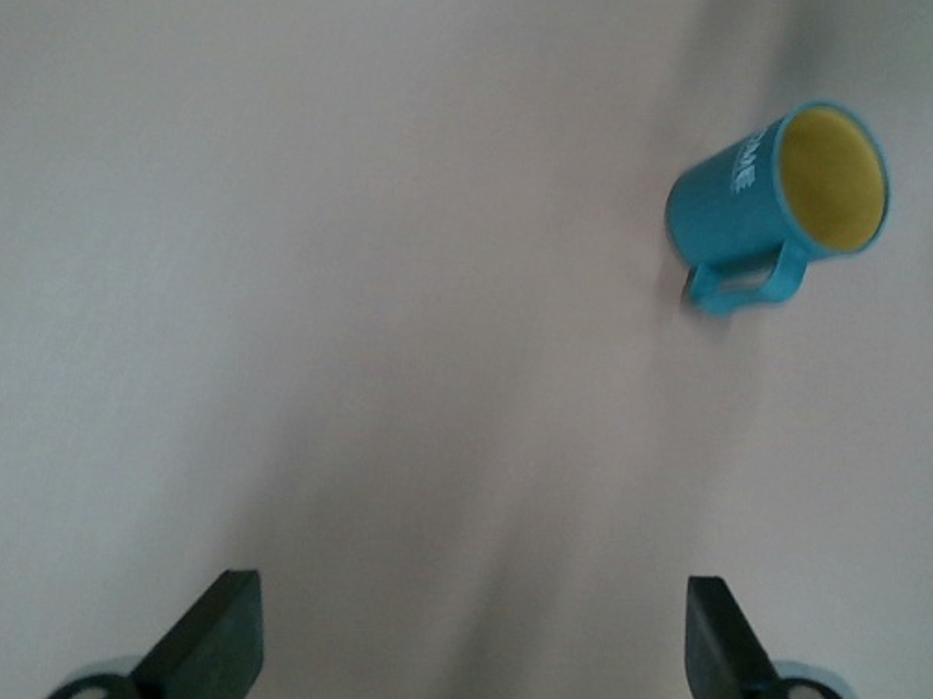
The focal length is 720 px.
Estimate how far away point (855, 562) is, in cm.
45.6
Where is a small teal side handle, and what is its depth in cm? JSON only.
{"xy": [709, 296], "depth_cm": 40.2}
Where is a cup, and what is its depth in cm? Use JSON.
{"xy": [736, 250], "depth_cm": 38.1}
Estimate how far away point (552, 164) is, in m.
0.404
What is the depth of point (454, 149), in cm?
37.9
